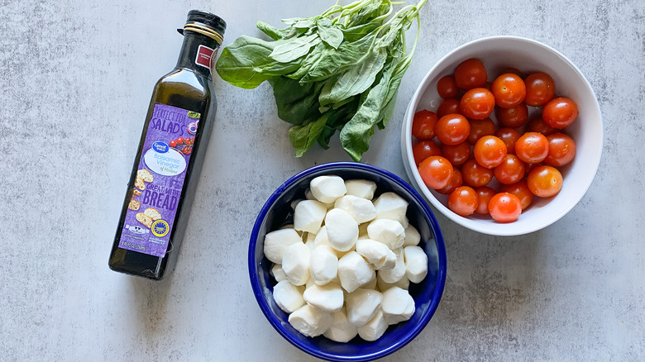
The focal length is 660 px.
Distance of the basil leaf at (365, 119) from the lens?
51.5 centimeters.
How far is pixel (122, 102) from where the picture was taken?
58.1 centimeters.
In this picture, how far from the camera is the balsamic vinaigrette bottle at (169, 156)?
53.2 centimeters.
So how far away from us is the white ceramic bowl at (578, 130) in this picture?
54.6 centimeters.
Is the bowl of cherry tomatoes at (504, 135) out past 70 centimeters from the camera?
Nope.
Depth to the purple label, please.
53.3 centimeters.
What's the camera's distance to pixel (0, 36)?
58.1 centimeters.
